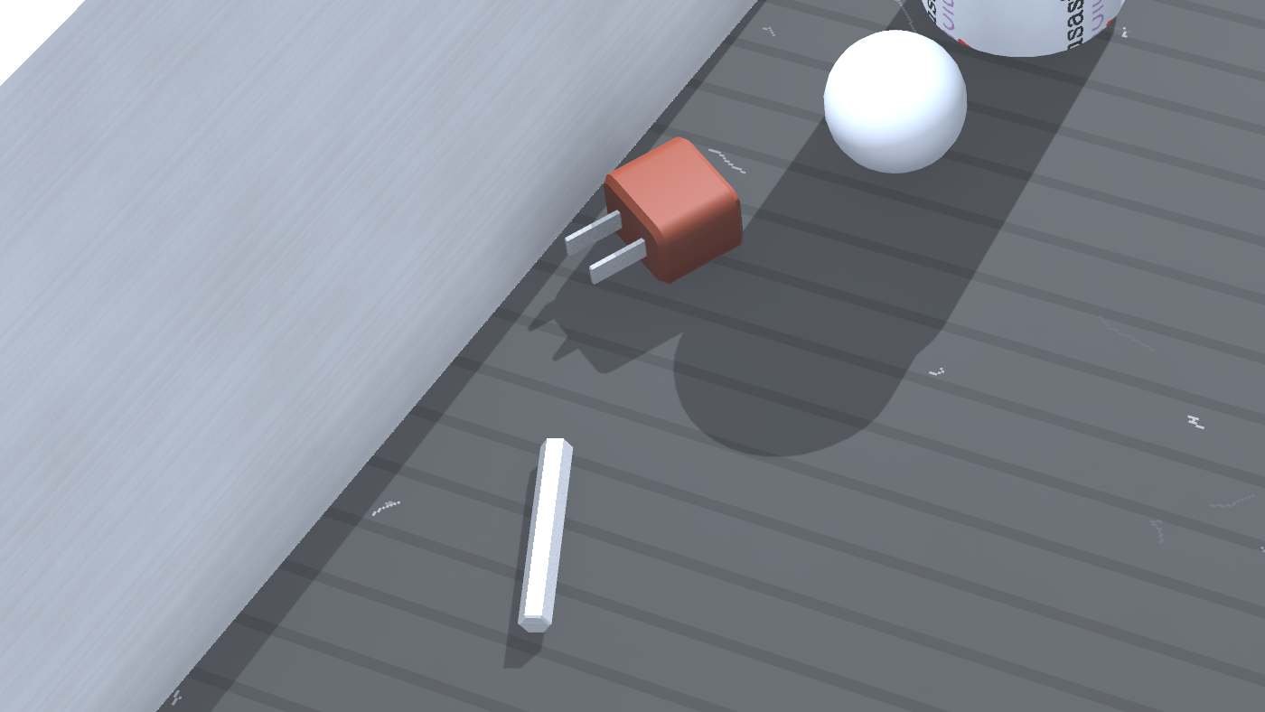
In this image, the depth of the ball at (895, 101) is roughly 97 cm.
The camera is separated from the charger at (665, 214) by 97 cm.
The depth at the spot at (256, 619) is 93 cm.
The spot at (661, 6) has a depth from the camera of 100 cm.
